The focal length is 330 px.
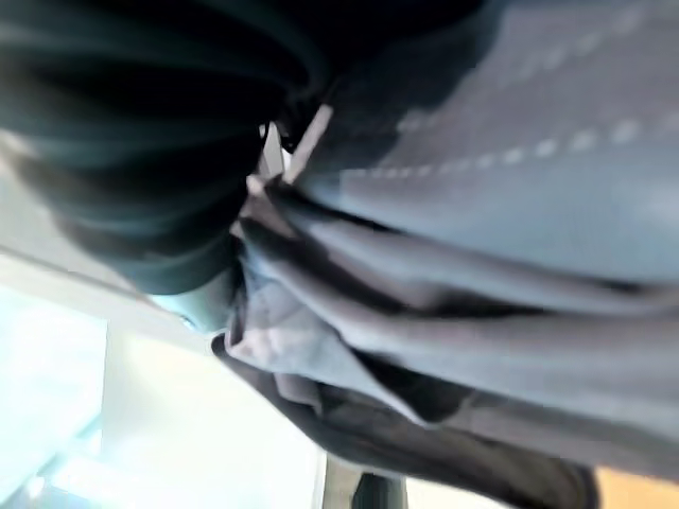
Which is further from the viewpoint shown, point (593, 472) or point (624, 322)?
point (593, 472)

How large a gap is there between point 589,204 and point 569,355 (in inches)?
1.29

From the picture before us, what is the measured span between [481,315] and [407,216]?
30 millimetres

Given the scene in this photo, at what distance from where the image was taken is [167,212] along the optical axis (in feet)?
0.229

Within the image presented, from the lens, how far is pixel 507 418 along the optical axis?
0.334 feet

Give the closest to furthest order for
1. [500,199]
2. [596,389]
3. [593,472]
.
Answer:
[596,389], [500,199], [593,472]

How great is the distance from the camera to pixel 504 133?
0.256 ft

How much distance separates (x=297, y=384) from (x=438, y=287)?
3.17 inches

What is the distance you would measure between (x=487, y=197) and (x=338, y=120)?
4.9 centimetres

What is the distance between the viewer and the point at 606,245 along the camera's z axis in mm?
68

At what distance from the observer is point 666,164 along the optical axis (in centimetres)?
6.1

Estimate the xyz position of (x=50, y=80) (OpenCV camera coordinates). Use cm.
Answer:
(-4.0, -2.8, 4.8)

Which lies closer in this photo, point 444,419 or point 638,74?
point 638,74

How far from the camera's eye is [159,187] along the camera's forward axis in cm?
6.5

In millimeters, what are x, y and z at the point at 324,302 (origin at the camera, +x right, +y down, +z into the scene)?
(0, 10, 102)

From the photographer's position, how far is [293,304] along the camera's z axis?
10.0cm

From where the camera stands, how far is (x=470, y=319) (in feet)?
0.266
